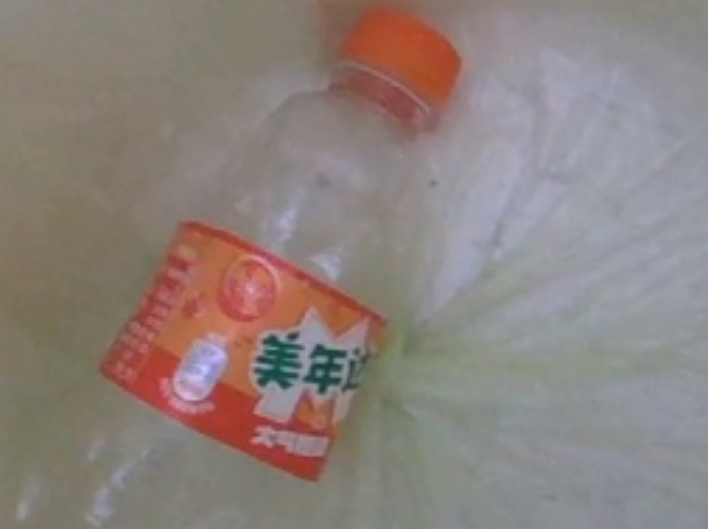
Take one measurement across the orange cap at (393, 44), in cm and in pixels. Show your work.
Actual size ≈ 2.9 cm
Endpoints: (356, 24), (456, 80)
Apparent size = √((456 - 356)² + (80 - 24)²) = 115 px
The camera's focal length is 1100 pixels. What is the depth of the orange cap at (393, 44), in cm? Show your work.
Distance from the camera = focal length × actual size / apparent size = 1100 × 2.9 / 115 = 27.7 cm
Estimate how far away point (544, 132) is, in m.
0.290
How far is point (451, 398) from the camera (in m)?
0.287
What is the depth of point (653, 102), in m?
0.286
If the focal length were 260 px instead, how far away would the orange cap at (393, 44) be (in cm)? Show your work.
Distance from the camera = focal length × actual size / apparent size = 260 × 2.9 / 115 = 6.6 cm
